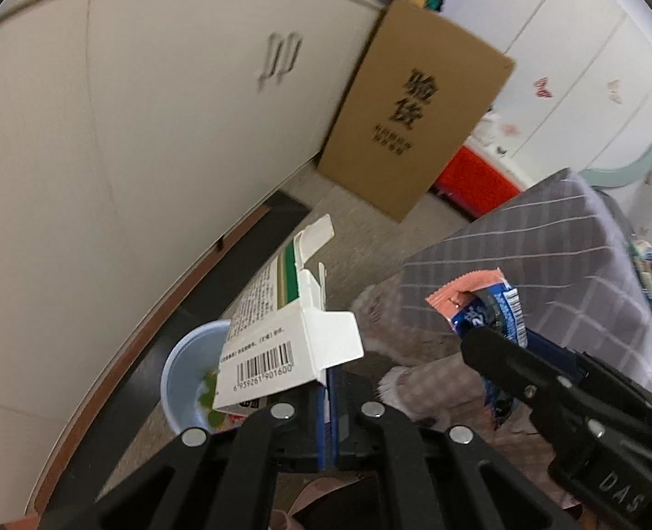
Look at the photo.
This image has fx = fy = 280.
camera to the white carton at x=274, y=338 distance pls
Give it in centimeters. Approx. 9.8 cm
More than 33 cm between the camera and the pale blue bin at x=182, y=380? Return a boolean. True
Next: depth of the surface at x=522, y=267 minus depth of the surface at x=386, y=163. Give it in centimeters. Approx. -75.5 cm
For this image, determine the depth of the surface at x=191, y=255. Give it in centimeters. Approx. 66.4 cm
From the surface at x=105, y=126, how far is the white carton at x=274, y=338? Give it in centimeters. Approx. 34.4 cm
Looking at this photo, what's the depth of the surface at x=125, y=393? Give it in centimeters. Approx. 52.7 cm
